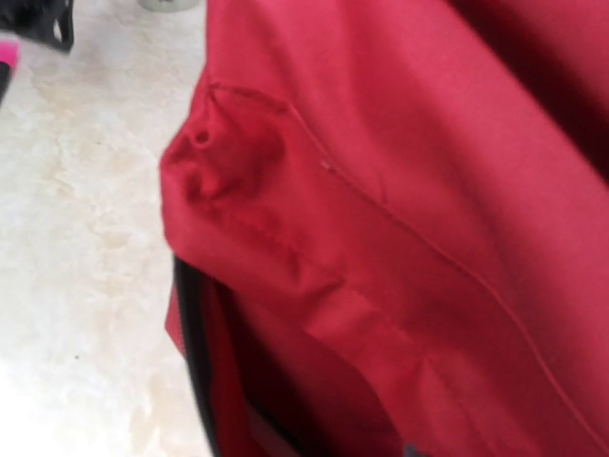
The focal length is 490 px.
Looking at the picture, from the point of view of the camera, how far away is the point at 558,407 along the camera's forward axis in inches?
4.87

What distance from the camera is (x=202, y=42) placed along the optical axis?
463 millimetres

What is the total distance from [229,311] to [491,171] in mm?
116

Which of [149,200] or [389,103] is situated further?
[149,200]

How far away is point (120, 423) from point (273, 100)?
0.217 m

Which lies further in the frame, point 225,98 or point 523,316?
point 225,98

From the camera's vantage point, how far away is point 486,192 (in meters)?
0.119

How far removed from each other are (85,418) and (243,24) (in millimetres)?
241

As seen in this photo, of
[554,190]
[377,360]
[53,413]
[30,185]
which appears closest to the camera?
[554,190]

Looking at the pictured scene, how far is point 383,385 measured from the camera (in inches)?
6.70

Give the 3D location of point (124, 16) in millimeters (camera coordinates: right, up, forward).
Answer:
(-184, 221, 466)

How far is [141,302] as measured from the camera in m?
0.312

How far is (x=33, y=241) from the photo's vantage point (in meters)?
0.319

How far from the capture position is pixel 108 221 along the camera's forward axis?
339 mm

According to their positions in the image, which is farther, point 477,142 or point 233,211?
point 233,211

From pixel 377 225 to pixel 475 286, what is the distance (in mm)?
36

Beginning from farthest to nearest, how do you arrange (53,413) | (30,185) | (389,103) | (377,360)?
1. (30,185)
2. (53,413)
3. (377,360)
4. (389,103)

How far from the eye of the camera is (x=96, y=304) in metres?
0.305

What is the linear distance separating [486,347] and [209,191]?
0.331ft

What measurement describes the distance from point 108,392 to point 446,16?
0.272m

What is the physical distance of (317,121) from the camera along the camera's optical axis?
0.492 feet

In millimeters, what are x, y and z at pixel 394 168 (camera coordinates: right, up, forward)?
(28, 17, 140)

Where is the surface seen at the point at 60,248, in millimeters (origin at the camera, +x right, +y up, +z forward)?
(-168, -14, 320)
